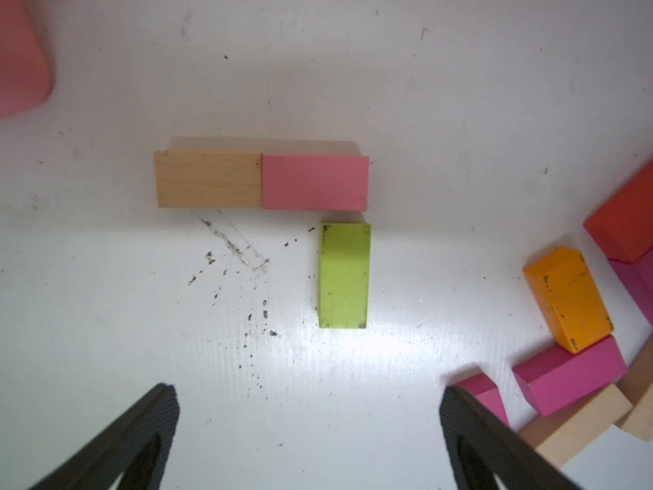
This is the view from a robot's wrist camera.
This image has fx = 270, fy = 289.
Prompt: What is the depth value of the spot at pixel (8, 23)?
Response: 123 millimetres

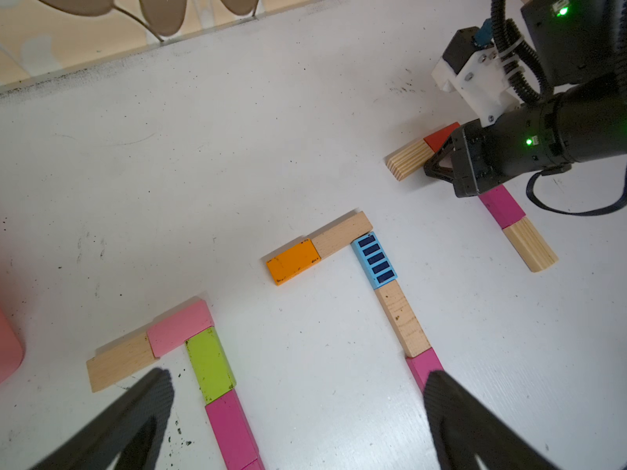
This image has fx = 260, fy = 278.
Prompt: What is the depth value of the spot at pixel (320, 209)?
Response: 334 millimetres

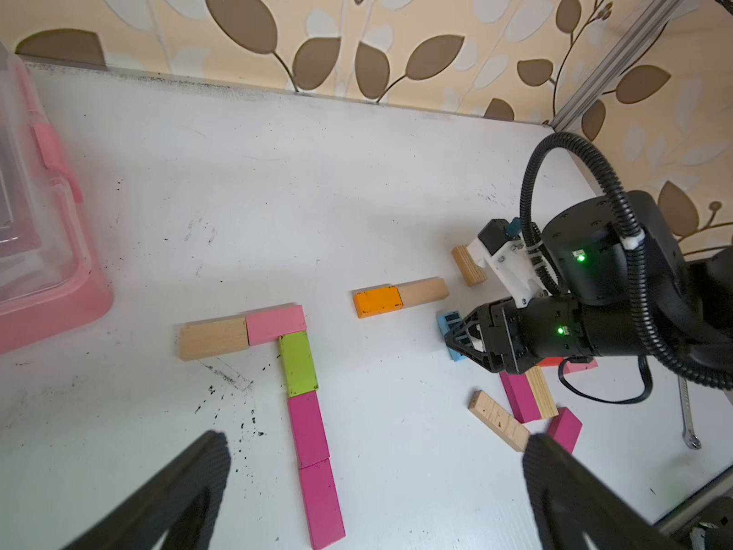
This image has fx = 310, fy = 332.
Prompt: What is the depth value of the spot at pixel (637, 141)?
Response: 642 millimetres

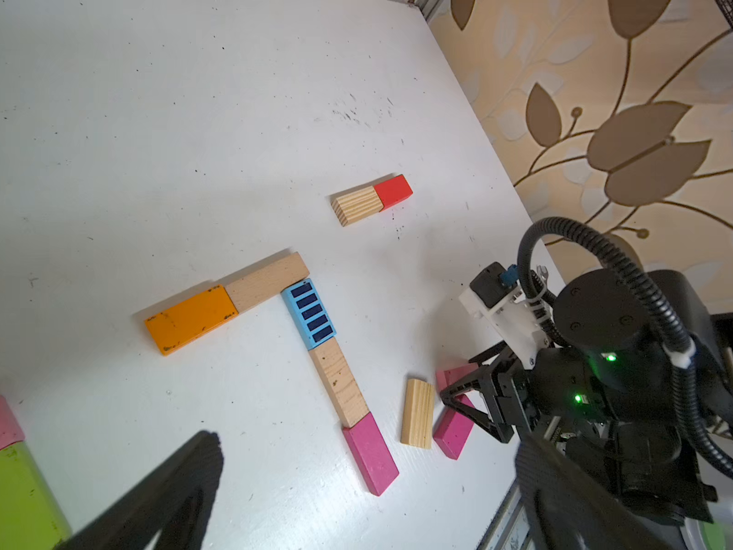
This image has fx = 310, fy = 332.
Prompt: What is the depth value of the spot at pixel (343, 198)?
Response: 349 millimetres

